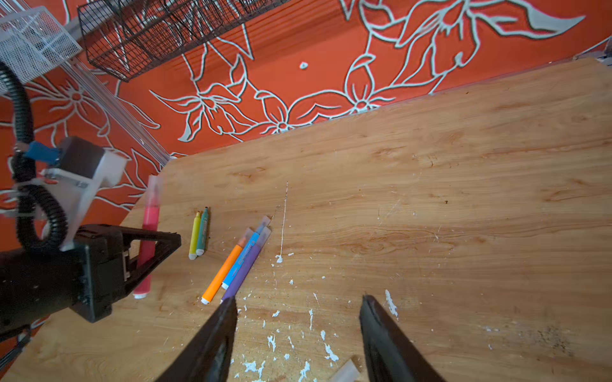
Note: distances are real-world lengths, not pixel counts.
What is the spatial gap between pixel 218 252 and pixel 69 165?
0.890 ft

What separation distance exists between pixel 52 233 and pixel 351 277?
313mm

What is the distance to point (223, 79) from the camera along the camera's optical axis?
581 mm

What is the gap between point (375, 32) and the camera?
449 millimetres

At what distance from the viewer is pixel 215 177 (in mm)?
603

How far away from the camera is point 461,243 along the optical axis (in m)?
0.272

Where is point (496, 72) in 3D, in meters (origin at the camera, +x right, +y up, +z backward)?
(0.424, 0.226, -0.459)

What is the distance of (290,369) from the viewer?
25.5 centimetres

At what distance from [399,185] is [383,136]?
132mm

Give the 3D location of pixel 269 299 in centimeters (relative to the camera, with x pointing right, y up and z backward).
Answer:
(-4.3, -16.0, -31.9)

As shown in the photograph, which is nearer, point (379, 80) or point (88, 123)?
point (379, 80)

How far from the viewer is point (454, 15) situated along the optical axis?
409 millimetres

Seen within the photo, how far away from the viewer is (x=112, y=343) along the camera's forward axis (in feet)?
1.225

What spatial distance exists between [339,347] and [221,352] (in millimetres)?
226

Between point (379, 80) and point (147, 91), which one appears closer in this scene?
point (379, 80)

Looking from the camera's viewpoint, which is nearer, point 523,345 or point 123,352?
point 523,345

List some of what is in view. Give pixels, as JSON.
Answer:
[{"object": "loose pen cap", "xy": [346, 372]}]

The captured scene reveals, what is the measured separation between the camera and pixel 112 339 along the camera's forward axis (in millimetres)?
378
